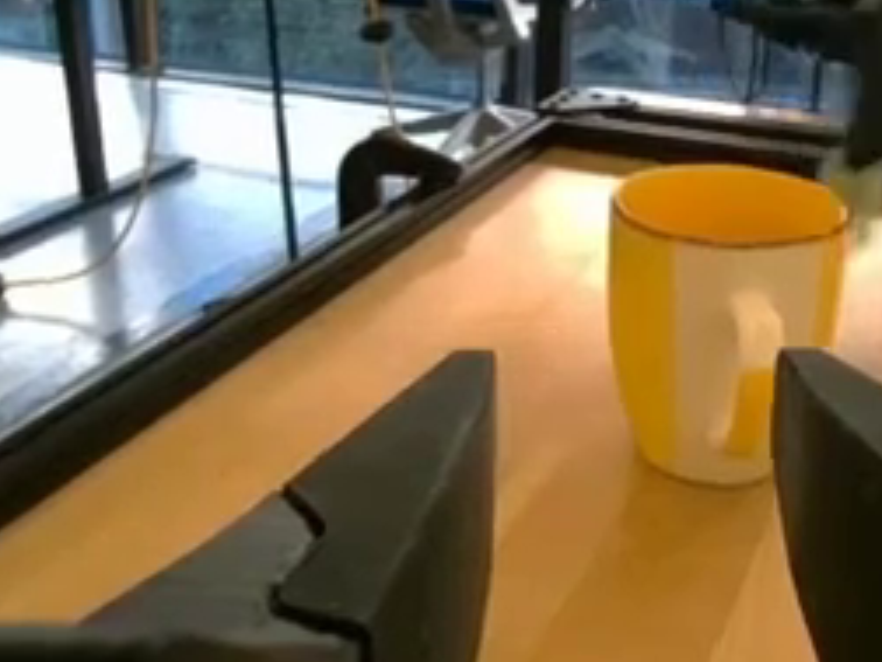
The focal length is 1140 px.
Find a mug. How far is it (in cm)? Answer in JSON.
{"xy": [722, 313], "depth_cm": 38.2}
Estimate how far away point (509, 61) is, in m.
2.662
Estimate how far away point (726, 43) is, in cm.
318.6
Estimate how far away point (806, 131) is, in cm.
82.8
